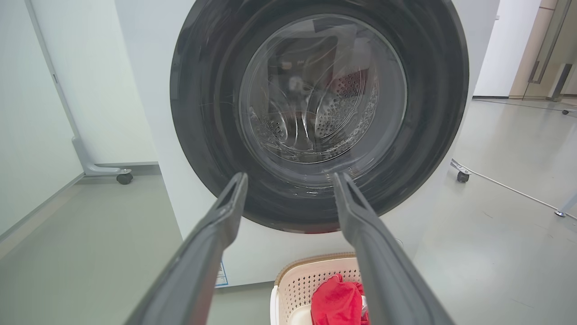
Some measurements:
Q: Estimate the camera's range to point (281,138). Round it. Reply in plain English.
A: About 0.42 m.
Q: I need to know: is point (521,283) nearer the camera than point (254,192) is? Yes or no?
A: no
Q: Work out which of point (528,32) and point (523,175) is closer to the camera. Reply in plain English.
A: That would be point (523,175).
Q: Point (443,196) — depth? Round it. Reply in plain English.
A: That's 0.93 m.
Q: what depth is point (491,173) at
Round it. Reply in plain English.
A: Maybe 1.11 m.
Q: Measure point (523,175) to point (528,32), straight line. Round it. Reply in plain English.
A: Just about 2.38 m.
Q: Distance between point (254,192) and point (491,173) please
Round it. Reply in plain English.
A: Around 1.32 m.
